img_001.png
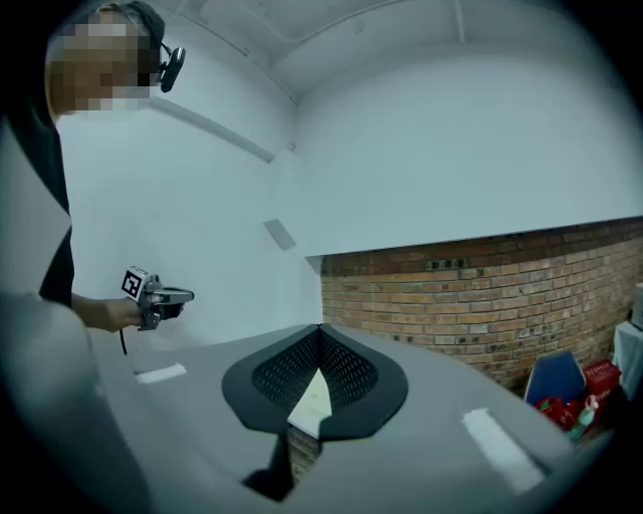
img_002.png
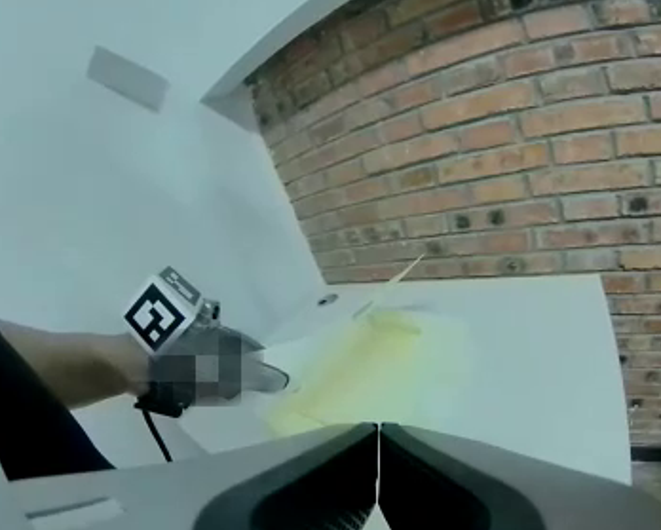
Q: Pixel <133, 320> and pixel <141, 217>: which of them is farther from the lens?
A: pixel <141, 217>
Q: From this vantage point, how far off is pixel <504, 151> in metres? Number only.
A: 0.477
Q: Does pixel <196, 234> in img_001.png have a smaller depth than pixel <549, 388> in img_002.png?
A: no
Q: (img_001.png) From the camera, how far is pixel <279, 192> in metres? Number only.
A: 0.891
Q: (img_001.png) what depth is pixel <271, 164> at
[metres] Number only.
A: 0.993
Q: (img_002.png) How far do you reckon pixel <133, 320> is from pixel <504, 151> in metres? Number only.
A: 0.641
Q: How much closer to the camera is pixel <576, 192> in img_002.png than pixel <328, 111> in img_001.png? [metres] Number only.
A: 0.539
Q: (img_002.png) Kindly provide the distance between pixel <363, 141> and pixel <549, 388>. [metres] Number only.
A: 0.631
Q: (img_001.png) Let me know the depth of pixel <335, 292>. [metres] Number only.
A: 1.008
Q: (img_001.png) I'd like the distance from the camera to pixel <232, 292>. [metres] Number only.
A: 0.731
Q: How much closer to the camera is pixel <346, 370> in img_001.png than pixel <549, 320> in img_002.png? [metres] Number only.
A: 0.337
